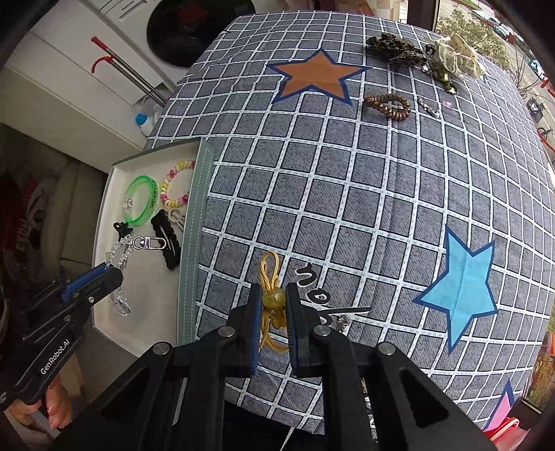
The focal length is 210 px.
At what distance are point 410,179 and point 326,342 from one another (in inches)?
8.14

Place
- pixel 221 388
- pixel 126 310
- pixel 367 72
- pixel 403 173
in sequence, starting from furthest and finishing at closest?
pixel 126 310 → pixel 367 72 → pixel 403 173 → pixel 221 388

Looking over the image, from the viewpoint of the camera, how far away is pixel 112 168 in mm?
289

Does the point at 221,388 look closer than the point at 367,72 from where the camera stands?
Yes

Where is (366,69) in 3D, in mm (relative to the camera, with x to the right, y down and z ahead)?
(143, -253, 225)

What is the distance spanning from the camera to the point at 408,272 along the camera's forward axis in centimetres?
18.0

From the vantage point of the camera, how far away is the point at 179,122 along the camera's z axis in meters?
0.303

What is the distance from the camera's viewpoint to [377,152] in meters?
0.206

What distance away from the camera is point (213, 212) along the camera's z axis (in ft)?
0.814

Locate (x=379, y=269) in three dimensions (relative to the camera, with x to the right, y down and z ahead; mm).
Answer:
(105, 32, 189)

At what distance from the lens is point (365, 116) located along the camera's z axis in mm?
216

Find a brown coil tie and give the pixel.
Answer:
[388,105]

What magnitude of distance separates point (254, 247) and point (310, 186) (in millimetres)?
89

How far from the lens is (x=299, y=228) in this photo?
0.216m

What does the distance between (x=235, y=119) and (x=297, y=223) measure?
176 millimetres

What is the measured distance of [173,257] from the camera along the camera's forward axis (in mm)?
244

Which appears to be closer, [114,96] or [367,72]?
[367,72]

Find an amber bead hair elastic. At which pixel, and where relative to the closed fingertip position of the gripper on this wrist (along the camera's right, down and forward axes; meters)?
(273,298), offset (0.000, -0.004, -0.017)

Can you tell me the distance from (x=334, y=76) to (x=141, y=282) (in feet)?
1.347
